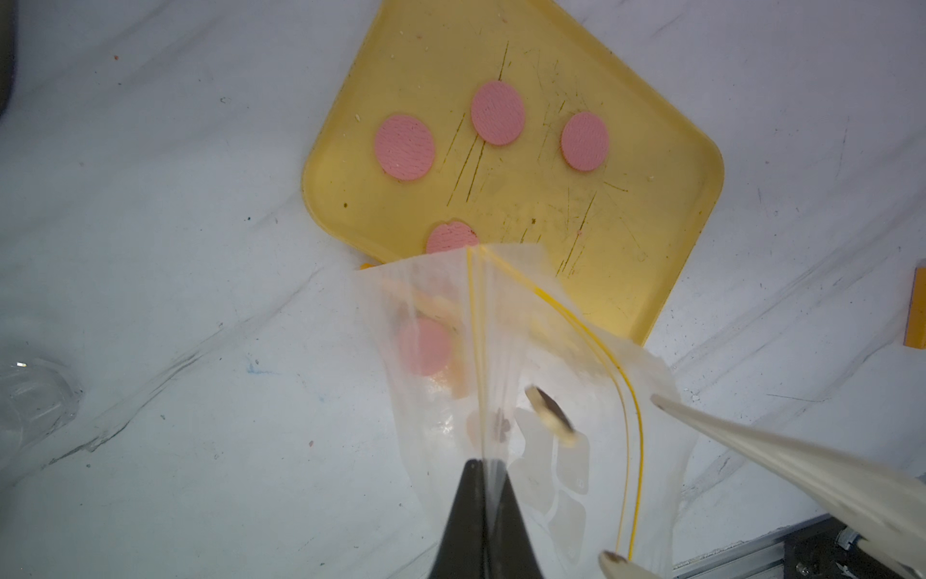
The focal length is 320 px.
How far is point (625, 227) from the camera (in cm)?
28.6
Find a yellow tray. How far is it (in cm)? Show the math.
Pixel: (615, 220)
Endpoints: (348, 74), (695, 241)
Apparent size = √((695 - 348)² + (241 - 74)²) = 385 px
True size ≈ 31.2 cm
Depth = focal length × true size / apparent size = 320 × 31.2 / 385 = 25.9 cm
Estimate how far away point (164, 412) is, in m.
0.226
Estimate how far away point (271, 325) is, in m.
0.234
